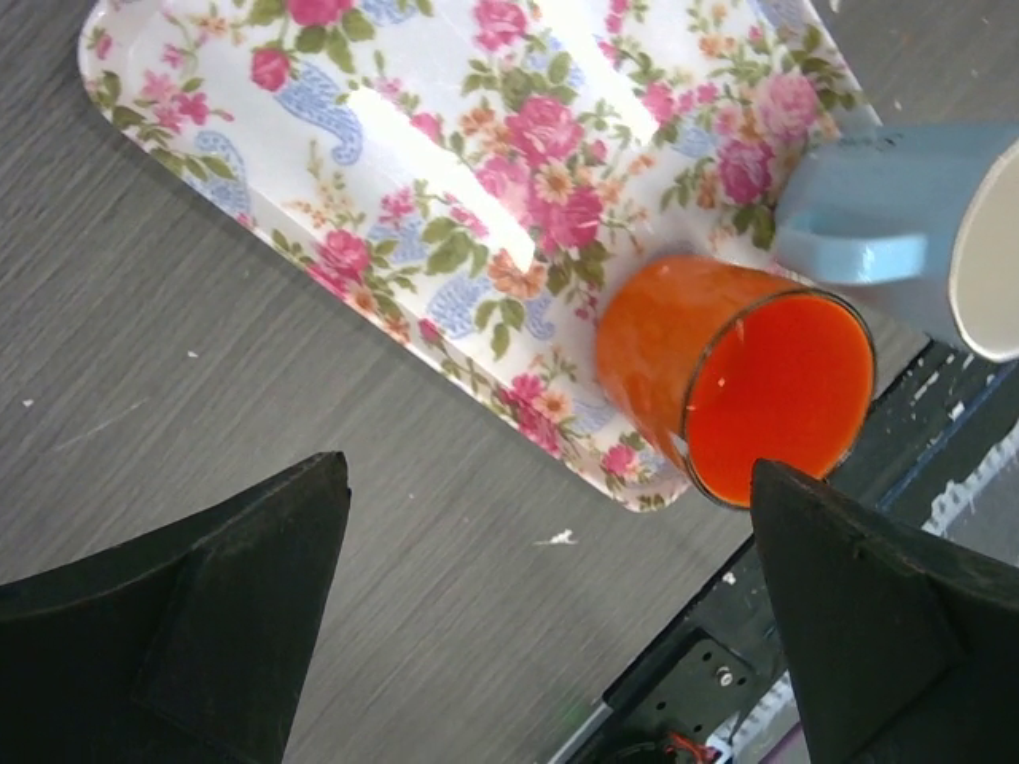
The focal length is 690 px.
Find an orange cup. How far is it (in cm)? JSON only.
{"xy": [730, 317], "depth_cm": 23.1}
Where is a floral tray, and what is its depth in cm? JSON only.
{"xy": [467, 150], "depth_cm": 26.2}
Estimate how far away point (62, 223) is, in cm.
22.7
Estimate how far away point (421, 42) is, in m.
0.24
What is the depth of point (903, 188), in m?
0.24
